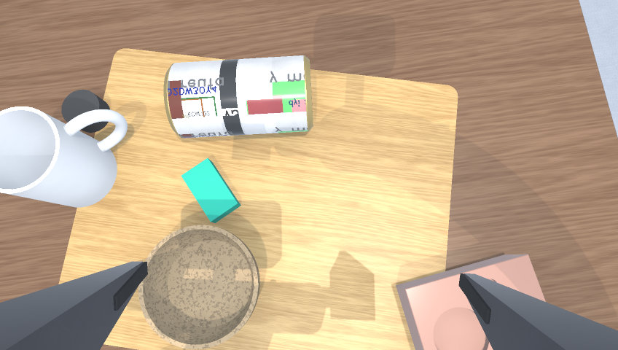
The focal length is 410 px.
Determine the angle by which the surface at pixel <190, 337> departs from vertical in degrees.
9
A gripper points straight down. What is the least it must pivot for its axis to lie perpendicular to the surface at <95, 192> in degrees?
90
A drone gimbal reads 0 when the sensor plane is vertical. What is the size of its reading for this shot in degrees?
79
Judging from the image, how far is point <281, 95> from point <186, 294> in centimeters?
19.2
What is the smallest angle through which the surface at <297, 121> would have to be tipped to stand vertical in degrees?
24
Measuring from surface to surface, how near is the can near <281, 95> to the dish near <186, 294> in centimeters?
7.9
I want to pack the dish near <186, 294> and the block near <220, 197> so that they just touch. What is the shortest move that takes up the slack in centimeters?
0.7
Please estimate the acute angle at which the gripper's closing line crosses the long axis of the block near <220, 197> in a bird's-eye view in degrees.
53
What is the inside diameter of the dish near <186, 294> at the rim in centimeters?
9.0
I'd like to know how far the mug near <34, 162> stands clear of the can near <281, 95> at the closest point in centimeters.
4.0
